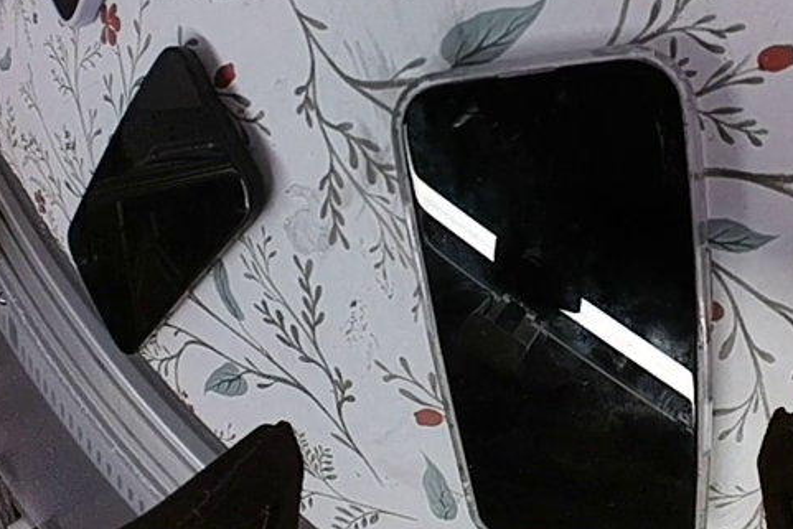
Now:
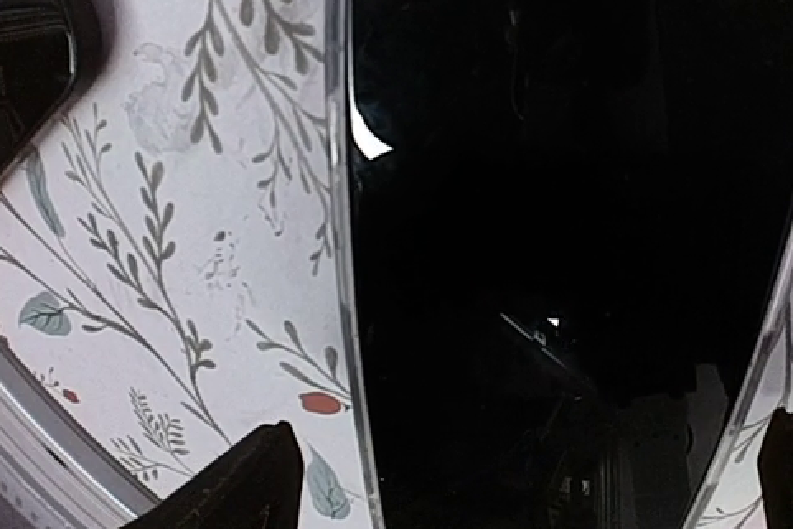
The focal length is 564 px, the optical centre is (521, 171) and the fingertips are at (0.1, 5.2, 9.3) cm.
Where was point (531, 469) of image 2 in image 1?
[569, 444]
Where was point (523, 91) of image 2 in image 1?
[507, 187]
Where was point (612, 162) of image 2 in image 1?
[566, 219]
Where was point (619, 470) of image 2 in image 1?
[633, 442]
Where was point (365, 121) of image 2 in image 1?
[427, 217]
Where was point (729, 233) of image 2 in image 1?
[652, 255]
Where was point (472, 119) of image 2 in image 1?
[484, 208]
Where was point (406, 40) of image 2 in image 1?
[440, 167]
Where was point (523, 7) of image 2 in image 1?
[499, 139]
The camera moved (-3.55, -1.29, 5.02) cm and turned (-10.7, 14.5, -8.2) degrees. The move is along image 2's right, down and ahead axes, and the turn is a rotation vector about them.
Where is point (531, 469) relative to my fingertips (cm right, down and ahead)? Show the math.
Same point in image 1: (569, 444)
Lens distortion: large, but it mostly cancels out here
Without the rotation = (569, 444) rotated by (10.7, -14.5, 8.2) degrees = (396, 321)
Shift in y = 321 - 469 = -148 px
Pixels from centre = 321 - 171 = 150 px
Depth = (focal length × move down - pixels from centre × move ahead) / shift = (564 × (-1.29) - 150 × 5.02) / (-148) = (-727.56 - 753) / (-148) = -1480.56 / (-148) = 10.0 cm
Right of the camera ≈ 0.2 cm
Down from the camera ≈ 5.8 cm
From the fingertips = (right, down, depth) - fingertips = (0.2, 5.8, 10.0) - (0.1, 5.2, 9.3) = (0.1, 0.6, 0.7) cm
Is that point where the fingertips would close? yes
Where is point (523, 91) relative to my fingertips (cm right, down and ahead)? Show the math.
Same point in image 1: (507, 187)
Lens distortion: small
Without the rotation = (507, 187) rotated by (10.7, -14.5, 8.2) degrees = (365, 66)
Shift in x = 365 - 523 = -158 px
Pixels from centre = 365 - 521 = -156 px
Depth = (focal length × move right - pixels from centre × move ahead) / shift = (564 × (-3.55) - (-156) × 5.02) / (-158) = (-2002.2 - (-783.12)) / (-158) = -1219.08 / (-158) = 7.7 cm
Right of the camera = (x - centre x) × depth / focal length = (523 - 521) × 7.7 / 564 = 0.0 cm
Down from the camera = (y - centre y) × depth / focal length = (91 - 171) × 7.7 / 564 = -1.1 cm
From the fingertips = (right, down, depth) - fingertips = (0.0, -1.1, 7.7) - (0.1, 5.2, 9.3) = (-0.1, -6.3, -1.6) cm
Is that point where the fingertips would close? no
